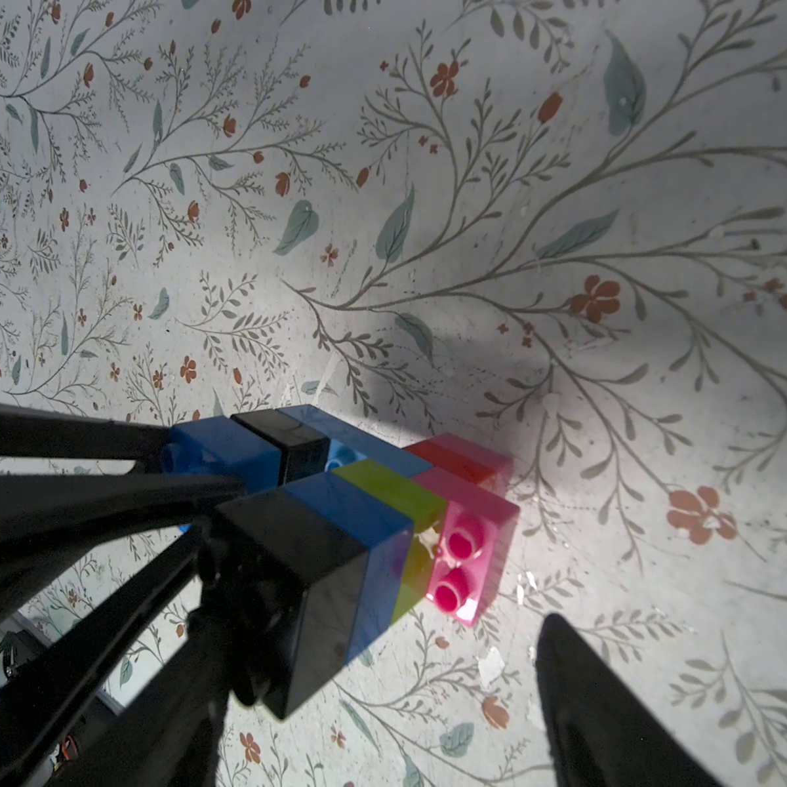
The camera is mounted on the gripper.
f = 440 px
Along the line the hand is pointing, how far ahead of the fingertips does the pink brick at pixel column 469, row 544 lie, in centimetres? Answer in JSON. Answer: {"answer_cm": 2.9}
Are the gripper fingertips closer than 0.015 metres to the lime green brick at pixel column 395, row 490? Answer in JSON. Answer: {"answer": false}
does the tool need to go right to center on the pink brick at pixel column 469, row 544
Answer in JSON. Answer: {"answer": true}
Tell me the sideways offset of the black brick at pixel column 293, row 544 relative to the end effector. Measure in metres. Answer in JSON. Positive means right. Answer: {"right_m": -0.020}
